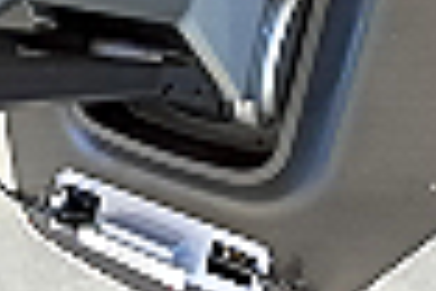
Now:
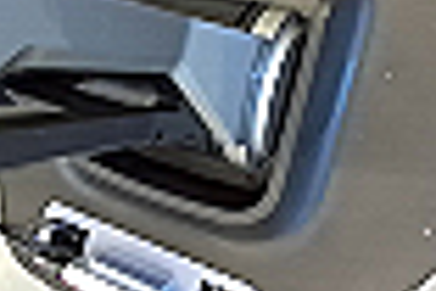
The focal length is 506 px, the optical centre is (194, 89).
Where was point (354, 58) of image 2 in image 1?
[361, 19]
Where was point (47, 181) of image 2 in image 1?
[59, 148]
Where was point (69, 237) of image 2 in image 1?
[82, 203]
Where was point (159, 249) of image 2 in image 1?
[166, 209]
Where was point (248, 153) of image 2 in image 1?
[258, 114]
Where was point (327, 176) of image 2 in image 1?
[335, 134]
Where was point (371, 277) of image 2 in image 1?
[380, 232]
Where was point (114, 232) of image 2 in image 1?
[126, 197]
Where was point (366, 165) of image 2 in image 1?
[373, 122]
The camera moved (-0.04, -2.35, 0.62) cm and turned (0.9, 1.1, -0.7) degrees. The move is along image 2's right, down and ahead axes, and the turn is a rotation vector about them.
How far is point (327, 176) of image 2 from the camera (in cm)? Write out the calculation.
Match in image 1: (335, 134)
Lens distortion: small
Without the rotation = (335, 134) rotated by (-0.9, -1.1, 0.7) degrees = (324, 143)
Parallax in y = 143 − 176 = -33 px
Pixels from centre = 143 − 89 = 54 px
Depth = (focal length × move down − pixels from centre × move ahead) / parallax = (506 × (-2.35) − 54 × 0.62) / (-33) = (-1189.1 − 33.48) / (-33) = -1222.58 / (-33) = 37.0 cm
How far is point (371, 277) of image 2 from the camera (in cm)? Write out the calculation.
Match in image 1: (380, 232)
Lens distortion: small
Without the rotation = (380, 232) rotated by (-0.9, -1.1, 0.7) degrees = (368, 242)
Parallax in y = 242 − 277 = -35 px
Pixels from centre = 242 − 89 = 153 px
Depth = (focal length × move down − pixels from centre × move ahead) / parallax = (506 × (-2.35) − 153 × 0.62) / (-35) = (-1189.1 − 94.86) / (-35) = -1283.96 / (-35) = 36.7 cm
